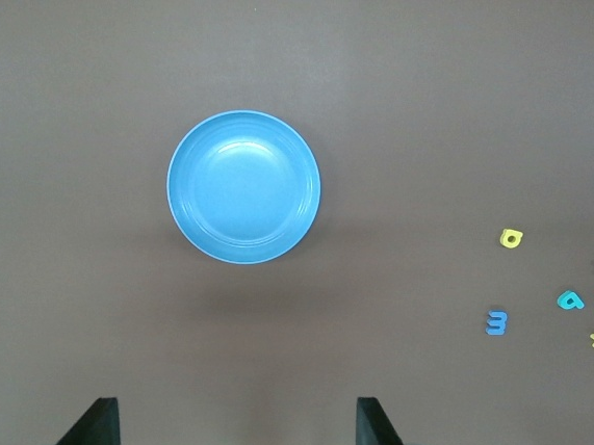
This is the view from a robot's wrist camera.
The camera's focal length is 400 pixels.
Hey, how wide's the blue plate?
approximately 196 millimeters

